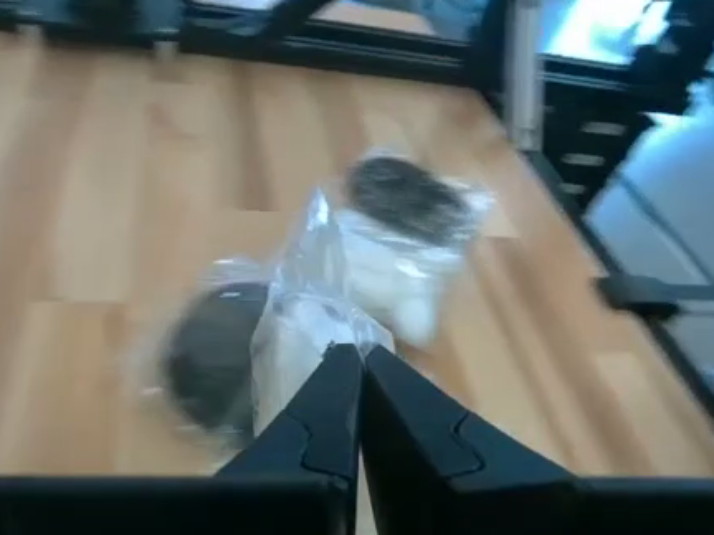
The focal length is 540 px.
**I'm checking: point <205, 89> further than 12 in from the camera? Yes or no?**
Yes

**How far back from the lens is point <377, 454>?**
8.6 cm

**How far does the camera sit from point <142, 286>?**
27.8 cm

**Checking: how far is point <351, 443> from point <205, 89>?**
42.3 cm

